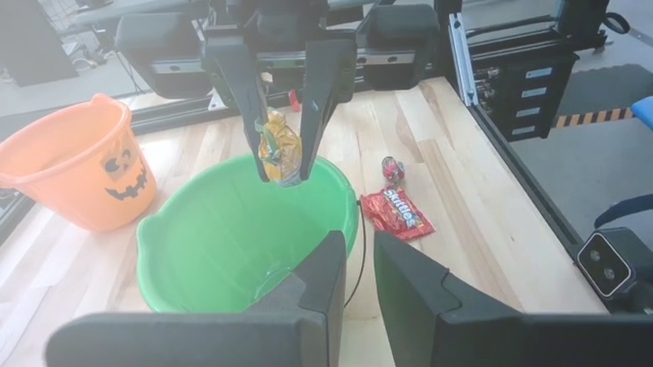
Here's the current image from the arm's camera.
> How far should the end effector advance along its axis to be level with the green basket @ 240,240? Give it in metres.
0.202 metres.
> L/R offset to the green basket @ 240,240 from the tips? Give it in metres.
0.102 metres left.
